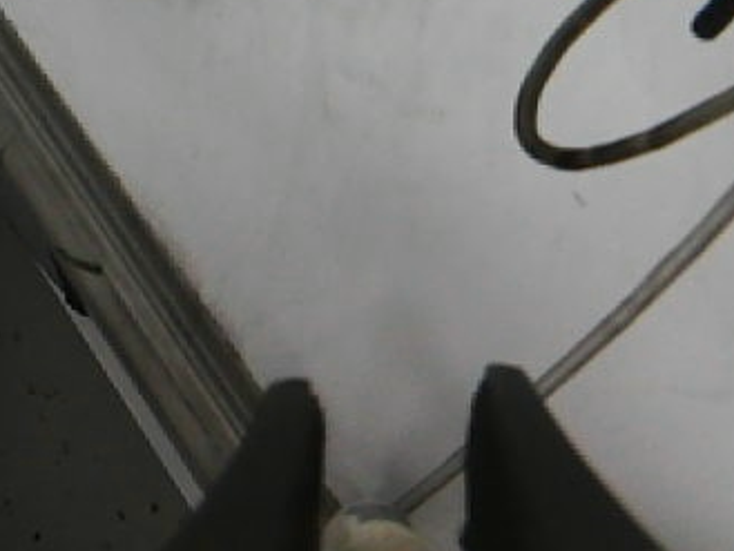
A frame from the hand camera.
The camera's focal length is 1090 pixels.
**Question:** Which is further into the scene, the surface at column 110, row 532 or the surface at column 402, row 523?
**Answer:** The farther one is the surface at column 110, row 532.

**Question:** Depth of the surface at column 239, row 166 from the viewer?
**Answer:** 0.197 meters or so.

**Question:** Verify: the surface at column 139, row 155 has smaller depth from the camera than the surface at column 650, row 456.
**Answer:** no

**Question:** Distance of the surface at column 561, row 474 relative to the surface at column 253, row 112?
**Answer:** Straight line: 0.115 meters.

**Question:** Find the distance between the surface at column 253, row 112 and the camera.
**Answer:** I'd say 0.194 meters.

